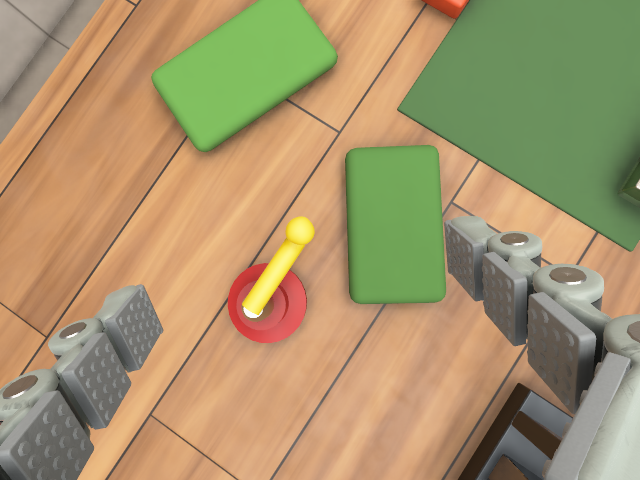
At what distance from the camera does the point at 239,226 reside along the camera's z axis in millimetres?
379

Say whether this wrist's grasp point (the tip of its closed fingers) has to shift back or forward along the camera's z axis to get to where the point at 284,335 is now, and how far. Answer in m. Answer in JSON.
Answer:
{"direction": "forward", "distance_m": 0.209}

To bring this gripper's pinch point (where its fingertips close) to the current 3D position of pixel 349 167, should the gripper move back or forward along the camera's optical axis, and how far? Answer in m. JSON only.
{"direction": "forward", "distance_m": 0.211}

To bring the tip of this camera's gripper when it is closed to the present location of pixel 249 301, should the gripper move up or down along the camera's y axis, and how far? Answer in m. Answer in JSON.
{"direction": "down", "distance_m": 0.032}

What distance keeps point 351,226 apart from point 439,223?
0.08 metres

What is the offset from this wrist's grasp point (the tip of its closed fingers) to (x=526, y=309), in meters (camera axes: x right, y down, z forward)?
(0.064, 0.004, -0.046)

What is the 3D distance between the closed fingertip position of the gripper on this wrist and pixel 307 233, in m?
0.13

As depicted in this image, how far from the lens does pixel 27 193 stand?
1.290 feet

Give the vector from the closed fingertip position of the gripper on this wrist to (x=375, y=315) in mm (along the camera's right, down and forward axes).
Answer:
(62, 58, 216)

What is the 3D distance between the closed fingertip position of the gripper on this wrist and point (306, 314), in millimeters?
227

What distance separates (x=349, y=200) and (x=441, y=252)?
97 millimetres

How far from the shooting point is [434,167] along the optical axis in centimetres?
35.3

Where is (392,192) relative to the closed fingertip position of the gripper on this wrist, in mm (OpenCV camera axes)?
(76, -59, 203)

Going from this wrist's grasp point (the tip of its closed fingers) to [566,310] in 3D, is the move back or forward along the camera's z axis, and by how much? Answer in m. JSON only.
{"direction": "back", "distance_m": 0.062}

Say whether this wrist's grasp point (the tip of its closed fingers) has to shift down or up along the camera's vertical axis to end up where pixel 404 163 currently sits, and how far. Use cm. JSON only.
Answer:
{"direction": "up", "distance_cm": 8.6}

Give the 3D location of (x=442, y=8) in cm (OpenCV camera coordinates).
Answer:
(12.3, -23.2, 38.1)

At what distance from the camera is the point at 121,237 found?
384 millimetres

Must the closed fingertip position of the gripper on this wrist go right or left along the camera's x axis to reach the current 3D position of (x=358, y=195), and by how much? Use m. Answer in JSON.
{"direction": "right", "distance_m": 0.044}

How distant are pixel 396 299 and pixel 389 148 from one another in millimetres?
141

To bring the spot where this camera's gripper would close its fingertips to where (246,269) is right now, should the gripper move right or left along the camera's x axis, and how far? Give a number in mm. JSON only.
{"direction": "left", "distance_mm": 63}
